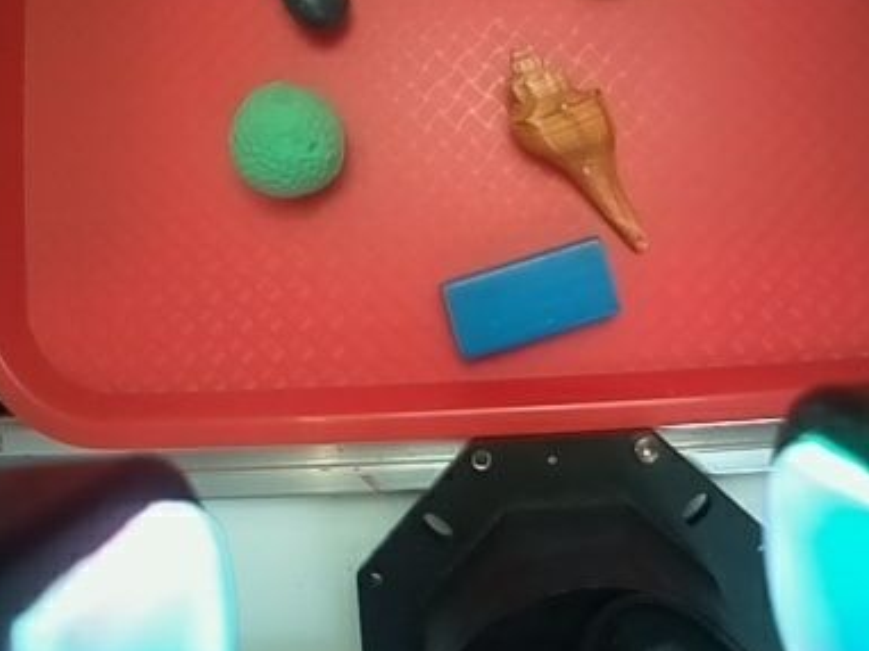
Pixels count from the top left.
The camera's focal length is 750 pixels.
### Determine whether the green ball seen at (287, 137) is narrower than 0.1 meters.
Yep.

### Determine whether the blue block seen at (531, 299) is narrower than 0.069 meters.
Yep.

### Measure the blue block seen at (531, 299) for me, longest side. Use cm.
Approx. 6.2 centimeters.

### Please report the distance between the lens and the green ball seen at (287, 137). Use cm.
Approx. 25.4 centimeters.

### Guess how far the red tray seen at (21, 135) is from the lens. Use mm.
Approx. 284 millimeters.

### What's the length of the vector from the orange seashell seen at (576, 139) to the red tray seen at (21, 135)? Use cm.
Approx. 21.5 centimeters.

